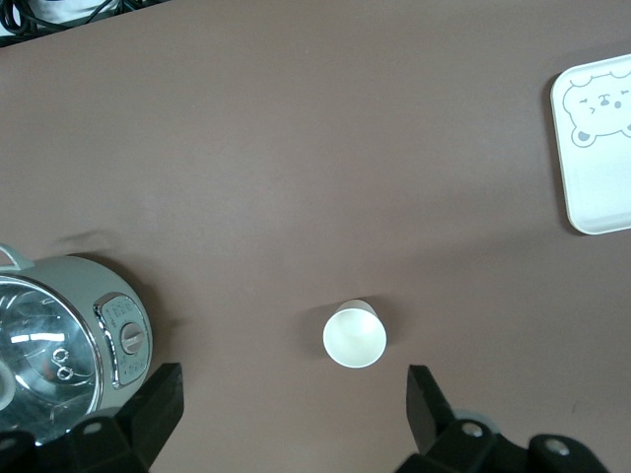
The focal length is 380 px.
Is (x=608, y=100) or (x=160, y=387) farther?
(x=608, y=100)

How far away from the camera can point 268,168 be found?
542 millimetres

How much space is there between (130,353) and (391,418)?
379mm

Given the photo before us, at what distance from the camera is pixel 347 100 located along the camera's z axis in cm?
52.4

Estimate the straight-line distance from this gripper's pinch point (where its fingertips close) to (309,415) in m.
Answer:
0.458

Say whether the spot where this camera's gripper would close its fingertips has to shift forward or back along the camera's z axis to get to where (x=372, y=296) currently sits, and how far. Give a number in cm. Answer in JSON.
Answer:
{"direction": "forward", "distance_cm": 38.6}

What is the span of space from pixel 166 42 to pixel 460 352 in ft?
1.998

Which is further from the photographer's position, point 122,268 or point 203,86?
point 122,268

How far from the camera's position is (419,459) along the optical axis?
0.280ft

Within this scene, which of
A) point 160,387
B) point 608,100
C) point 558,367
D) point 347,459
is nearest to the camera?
point 160,387

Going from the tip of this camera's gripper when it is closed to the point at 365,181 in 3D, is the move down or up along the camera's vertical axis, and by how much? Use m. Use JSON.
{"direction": "up", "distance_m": 0.145}

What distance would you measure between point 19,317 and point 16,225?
0.168 meters

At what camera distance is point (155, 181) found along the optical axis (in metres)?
0.557

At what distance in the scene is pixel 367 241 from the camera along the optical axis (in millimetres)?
542

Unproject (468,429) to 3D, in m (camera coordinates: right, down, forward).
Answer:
(0.041, 0.052, 0.104)

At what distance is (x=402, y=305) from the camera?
1.798 feet

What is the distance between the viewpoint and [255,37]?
0.525m

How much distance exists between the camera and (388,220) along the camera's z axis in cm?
53.7

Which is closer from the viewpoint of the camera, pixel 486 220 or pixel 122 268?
pixel 486 220

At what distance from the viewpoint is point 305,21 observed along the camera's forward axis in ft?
1.700

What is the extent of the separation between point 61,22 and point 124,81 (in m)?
0.125

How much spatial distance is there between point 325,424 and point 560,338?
36.1cm

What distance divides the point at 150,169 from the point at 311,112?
0.248 metres

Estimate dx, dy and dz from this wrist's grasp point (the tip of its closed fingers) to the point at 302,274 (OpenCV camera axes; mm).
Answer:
(-13, -14, 390)

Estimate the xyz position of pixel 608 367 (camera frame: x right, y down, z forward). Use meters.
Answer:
(0.408, 0.178, 0.533)

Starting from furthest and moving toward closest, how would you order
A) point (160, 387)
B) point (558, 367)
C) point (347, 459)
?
point (347, 459) → point (558, 367) → point (160, 387)

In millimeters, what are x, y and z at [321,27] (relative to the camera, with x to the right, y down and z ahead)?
(4, -291, 517)
